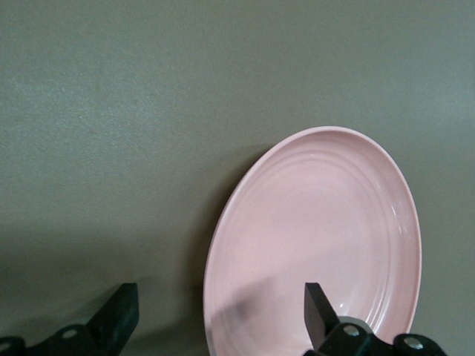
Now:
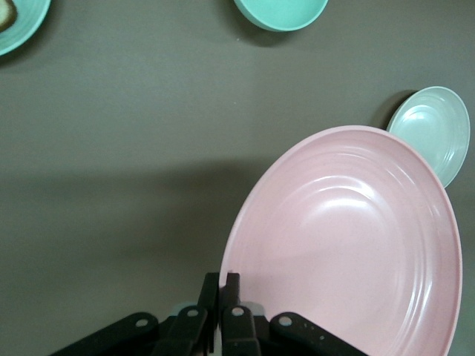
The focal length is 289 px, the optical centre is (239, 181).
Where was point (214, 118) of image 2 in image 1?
[358, 17]
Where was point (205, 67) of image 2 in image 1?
out of view
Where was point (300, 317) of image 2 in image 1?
on the gripper
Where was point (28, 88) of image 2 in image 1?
out of view
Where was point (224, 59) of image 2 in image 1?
out of view
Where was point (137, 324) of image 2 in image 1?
on the gripper
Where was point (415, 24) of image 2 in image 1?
out of view
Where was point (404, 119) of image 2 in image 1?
out of view
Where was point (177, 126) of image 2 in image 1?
[316, 20]
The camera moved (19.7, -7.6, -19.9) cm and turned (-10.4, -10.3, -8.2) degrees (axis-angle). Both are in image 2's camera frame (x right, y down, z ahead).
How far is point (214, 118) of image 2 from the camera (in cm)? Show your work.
Match in image 1: (358, 17)
Lens distortion: small
Without the rotation = (358, 17) rotated by (10.4, 10.3, 8.2) degrees = (481, -58)
Disparity in x = 481 - 214 = 267 px
Pixels from centre = 481 - 239 = 242 px
Depth = (focal length * move right - pixels from centre * move ahead) / disparity = (289 * 19.7 - 242 * (-19.9)) / 267 = (5693.3 - (-4815.8)) / 267 = 10509.1 / 267 = 39.4 cm
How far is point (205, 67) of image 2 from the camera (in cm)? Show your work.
Match in image 1: out of view, so can't triangulate
Depth ~ 37.3 cm
